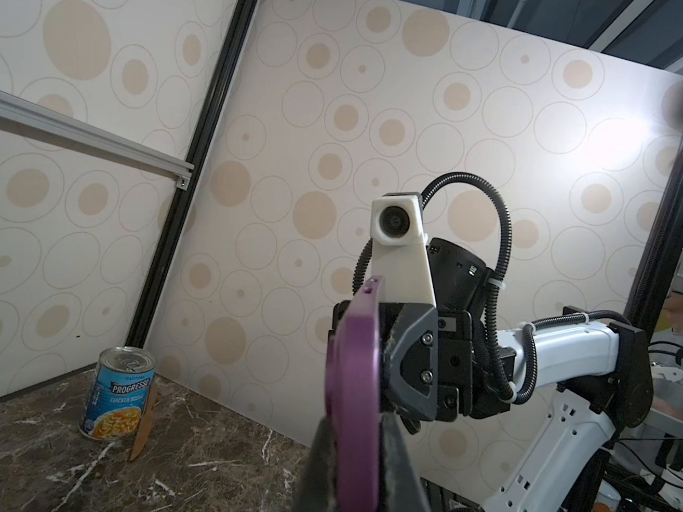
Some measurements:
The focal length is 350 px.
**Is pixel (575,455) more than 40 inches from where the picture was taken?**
no

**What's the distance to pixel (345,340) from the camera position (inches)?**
That's 2.9 inches.

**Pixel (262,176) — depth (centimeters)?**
82.5 centimeters, roughly.

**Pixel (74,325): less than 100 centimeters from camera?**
yes

